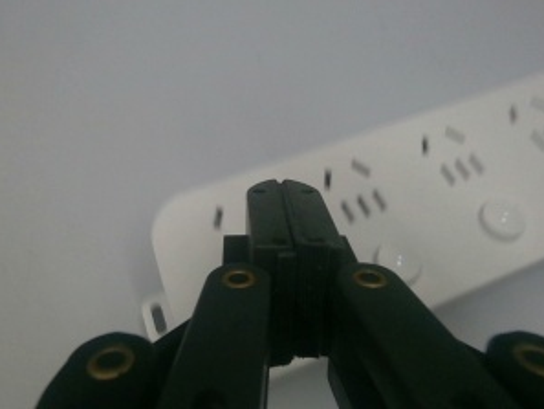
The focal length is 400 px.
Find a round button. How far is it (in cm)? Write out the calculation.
Pixel: (500, 217)
Edge pixels: (480, 221), (524, 221)
Apparent size = 524 - 480 = 44 px
Real size ≈ 1.5 cm
Depth = focal length · real size / apparent size = 400 · 1.5 / 44 = 13.6 cm
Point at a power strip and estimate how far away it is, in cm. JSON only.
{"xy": [471, 189], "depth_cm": 14.3}
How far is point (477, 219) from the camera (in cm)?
13.8
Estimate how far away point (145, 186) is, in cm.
18.0
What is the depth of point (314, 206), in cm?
8.9
